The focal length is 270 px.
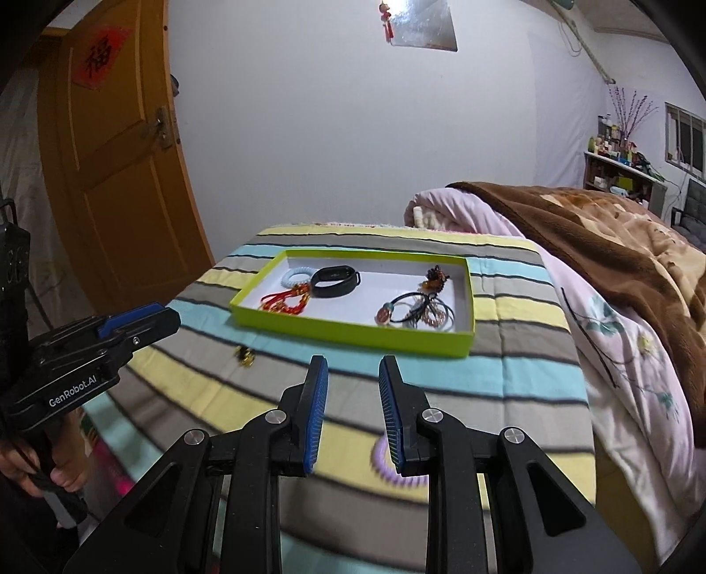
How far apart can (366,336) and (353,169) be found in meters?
1.244

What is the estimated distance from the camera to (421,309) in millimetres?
286

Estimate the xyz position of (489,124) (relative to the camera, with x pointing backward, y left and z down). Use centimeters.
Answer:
(-121.1, -81.9, -101.6)

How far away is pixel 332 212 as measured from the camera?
141.2cm

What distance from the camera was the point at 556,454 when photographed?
0.472 ft

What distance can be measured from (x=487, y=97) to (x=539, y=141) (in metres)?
0.525

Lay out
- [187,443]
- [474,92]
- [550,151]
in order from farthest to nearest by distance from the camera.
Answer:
[550,151], [474,92], [187,443]

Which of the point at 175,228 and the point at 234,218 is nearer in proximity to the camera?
the point at 175,228

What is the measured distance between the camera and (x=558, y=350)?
226mm

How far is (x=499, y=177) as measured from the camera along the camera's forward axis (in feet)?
4.652

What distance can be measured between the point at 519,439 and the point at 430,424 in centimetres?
2.9

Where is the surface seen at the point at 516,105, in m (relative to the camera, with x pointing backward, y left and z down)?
(-1.140, -1.037, -1.191)

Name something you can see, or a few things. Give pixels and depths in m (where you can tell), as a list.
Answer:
- lime-green shallow box [336, 334]: 0.278 m
- purple coil tie [388, 473]
- orange door [115, 177]
- black wristband [334, 281]

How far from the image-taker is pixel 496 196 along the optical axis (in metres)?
0.629

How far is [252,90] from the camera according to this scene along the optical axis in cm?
96.8

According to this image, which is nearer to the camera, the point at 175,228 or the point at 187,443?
the point at 187,443

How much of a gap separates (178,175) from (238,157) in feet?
1.321

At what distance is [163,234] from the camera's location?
975 mm
